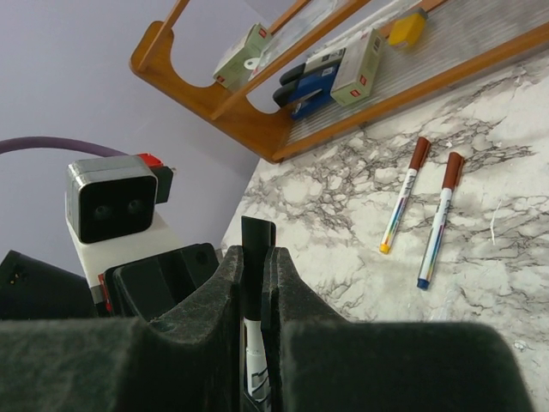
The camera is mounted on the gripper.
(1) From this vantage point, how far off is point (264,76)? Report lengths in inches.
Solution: 20 in
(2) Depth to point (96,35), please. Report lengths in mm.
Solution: 681 mm
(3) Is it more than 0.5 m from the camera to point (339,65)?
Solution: Yes
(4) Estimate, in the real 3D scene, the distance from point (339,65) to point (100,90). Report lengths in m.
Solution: 0.43 m
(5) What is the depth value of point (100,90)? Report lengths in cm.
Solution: 68 cm
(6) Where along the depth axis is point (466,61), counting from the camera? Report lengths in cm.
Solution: 43 cm
